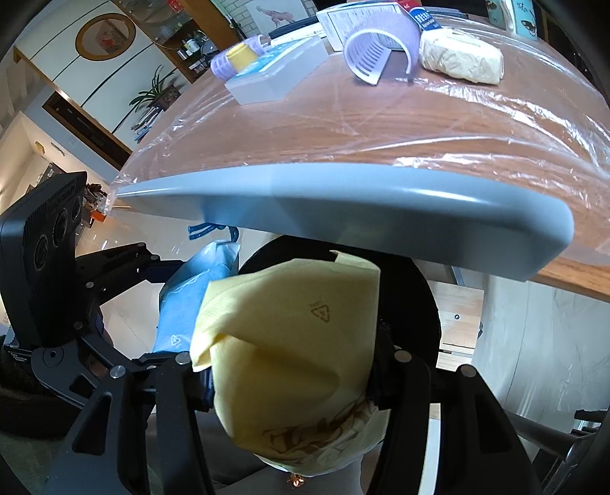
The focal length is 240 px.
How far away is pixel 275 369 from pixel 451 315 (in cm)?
42.1

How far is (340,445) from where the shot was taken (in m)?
0.063

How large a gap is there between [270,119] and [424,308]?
18.2cm

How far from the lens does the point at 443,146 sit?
0.240ft

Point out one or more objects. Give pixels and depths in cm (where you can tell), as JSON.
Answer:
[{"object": "crumpled yellow paper bag", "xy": [289, 342], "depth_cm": 6.6}, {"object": "blue bag", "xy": [190, 300], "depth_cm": 13.2}, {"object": "white box", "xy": [365, 15]}]

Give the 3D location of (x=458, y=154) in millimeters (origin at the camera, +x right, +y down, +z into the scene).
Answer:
(65, -40, 69)

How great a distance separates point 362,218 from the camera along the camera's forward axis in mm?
70

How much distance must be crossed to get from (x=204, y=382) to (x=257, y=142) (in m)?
0.125

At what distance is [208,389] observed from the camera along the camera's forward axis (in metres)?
0.065

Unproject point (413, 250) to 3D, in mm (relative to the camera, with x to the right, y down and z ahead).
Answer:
(42, -2, 74)

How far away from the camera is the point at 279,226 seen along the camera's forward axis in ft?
0.339

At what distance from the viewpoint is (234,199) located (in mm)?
93

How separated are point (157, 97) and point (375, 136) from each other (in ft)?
6.167

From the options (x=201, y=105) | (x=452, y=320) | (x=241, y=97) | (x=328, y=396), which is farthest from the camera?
(x=452, y=320)

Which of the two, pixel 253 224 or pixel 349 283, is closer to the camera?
pixel 349 283

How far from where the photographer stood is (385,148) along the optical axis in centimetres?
8.5

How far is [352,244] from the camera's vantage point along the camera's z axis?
9.0 centimetres

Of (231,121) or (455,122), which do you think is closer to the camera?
(455,122)
